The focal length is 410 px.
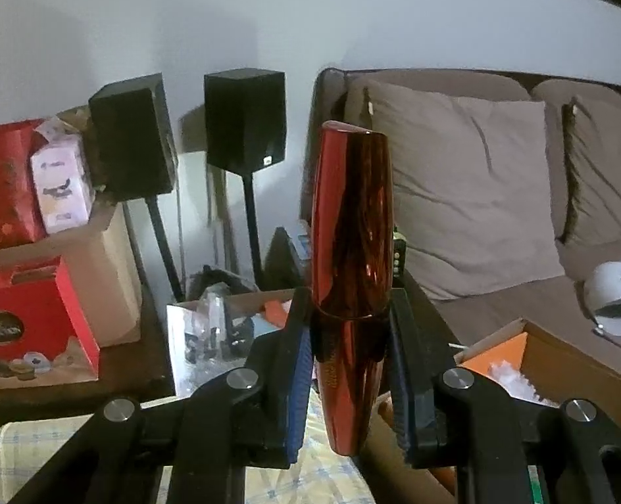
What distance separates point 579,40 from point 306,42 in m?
1.103

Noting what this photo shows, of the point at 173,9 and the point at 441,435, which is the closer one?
the point at 441,435

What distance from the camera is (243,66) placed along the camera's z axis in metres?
0.980

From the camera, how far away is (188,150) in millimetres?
1044

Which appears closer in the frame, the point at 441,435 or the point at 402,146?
the point at 441,435

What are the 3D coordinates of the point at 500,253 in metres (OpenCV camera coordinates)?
(0.458, 0.014, 0.913)

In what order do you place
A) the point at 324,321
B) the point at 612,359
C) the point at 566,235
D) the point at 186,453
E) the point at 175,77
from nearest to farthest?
the point at 186,453 < the point at 324,321 < the point at 612,359 < the point at 175,77 < the point at 566,235

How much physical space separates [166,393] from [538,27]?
155.5 centimetres

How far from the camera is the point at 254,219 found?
40.97 inches

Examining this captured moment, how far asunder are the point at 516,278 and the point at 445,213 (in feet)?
0.880

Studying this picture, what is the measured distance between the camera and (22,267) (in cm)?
60.1

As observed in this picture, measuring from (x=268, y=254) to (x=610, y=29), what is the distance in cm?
166.8

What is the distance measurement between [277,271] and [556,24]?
1.334m

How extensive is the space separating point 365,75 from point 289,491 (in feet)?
3.079

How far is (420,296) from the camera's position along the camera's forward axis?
26.40 inches

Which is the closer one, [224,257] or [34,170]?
[34,170]

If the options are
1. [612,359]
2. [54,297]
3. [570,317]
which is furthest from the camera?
[570,317]

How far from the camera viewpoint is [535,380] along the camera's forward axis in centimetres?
46.2

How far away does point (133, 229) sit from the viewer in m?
1.001

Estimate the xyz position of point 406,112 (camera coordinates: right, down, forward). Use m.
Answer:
(0.221, -0.322, 0.886)

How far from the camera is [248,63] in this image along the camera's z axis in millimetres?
978

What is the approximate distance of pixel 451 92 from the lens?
3.157 feet

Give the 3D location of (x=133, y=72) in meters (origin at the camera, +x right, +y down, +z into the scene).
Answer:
(-0.471, -0.445, 0.907)
